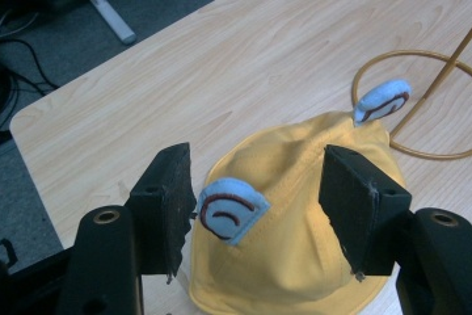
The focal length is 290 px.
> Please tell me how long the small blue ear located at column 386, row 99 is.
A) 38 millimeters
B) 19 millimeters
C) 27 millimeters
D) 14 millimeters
A
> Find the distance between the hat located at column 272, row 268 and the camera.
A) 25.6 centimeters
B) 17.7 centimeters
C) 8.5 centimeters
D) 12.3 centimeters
B
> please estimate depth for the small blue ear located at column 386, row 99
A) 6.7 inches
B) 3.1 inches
A
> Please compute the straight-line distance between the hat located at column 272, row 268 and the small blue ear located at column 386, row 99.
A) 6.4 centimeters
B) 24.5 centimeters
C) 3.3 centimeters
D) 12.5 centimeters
D
